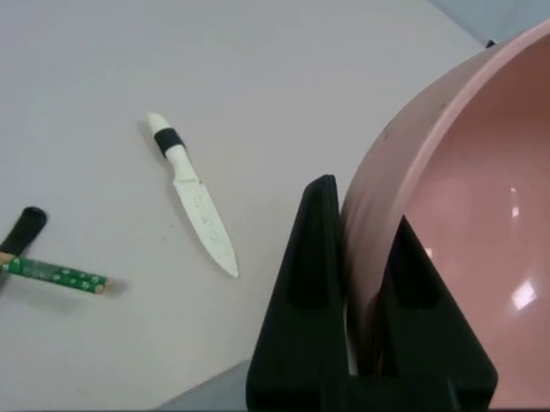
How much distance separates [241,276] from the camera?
35.0cm

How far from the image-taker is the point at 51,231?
35.4 cm

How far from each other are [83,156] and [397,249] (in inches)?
15.41

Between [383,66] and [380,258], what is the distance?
59.3 cm

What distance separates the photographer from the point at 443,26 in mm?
735

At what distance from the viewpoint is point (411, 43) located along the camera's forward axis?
66.7 centimetres

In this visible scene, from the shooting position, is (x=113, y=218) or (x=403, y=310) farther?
(x=113, y=218)

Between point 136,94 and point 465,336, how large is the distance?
477 millimetres

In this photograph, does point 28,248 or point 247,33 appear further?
point 247,33

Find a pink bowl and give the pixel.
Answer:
(539, 209)

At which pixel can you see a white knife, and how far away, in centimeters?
[194, 199], 38.4 centimeters

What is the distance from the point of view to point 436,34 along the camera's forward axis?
707mm

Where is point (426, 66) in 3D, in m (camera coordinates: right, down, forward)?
(0.244, -0.226, 0.627)

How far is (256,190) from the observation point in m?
0.413

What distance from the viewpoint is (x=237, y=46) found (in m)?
0.571

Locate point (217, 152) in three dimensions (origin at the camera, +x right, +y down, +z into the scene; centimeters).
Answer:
(-6.1, -5.7, 43.8)

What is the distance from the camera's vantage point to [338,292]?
0.255 feet

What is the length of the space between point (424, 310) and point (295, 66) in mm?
538

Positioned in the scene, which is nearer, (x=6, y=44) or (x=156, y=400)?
(x=156, y=400)
